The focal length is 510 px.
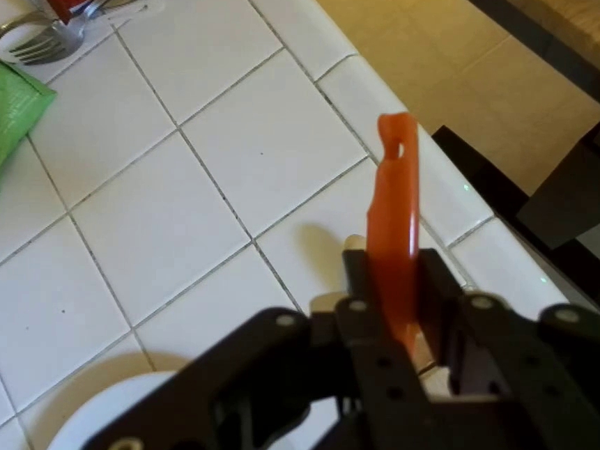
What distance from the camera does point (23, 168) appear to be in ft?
1.430

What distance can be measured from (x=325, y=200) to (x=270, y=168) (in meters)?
0.050

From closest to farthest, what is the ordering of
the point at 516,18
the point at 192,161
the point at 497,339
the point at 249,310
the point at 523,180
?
the point at 497,339, the point at 249,310, the point at 192,161, the point at 516,18, the point at 523,180

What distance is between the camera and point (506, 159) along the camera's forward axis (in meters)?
1.304

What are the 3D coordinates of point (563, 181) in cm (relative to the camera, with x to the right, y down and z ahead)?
(39.3, -6.5, 76.3)

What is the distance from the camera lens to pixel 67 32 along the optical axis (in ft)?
1.415

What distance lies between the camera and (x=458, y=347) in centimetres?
12.6

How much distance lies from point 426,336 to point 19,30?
0.462 meters

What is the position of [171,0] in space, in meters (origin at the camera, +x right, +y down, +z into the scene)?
(-0.109, -0.192, 0.435)

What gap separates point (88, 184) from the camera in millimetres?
417

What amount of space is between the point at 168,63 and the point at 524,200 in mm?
944

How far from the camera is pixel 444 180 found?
1.152 feet

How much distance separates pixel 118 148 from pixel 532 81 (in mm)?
1222

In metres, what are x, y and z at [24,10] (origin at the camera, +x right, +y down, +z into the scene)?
(-0.254, -0.198, 0.471)

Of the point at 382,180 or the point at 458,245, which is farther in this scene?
the point at 458,245

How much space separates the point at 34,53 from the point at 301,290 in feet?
1.023

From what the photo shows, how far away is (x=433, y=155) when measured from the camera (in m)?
0.357

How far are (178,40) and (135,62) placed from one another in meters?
0.042

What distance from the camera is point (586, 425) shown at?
0.078m

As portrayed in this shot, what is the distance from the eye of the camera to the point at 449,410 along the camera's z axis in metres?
0.094

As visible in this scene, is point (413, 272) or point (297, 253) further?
point (297, 253)

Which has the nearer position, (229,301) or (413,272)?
(413,272)

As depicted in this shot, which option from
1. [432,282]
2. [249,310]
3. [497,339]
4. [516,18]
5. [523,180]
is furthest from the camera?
[523,180]
